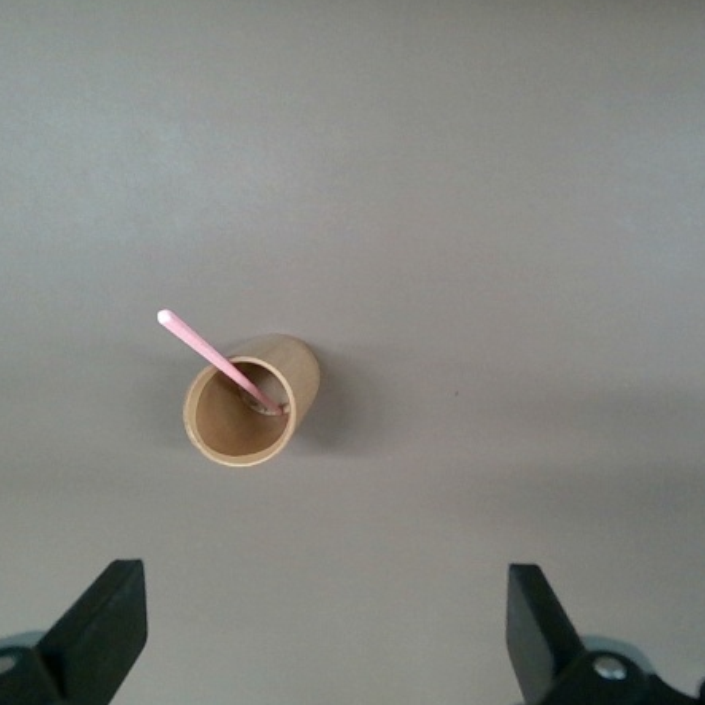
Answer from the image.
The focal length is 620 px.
(1) Is the gripper's right side, from the camera's view, the side facing the pink chopstick at (198, 342)?
A: no B: yes
Solution: A: no
(2) Which direction in the picture, left or right, would the pink chopstick at (198, 342) travel if it were pushed directly away from the gripper?
A: left B: right
Solution: A: left
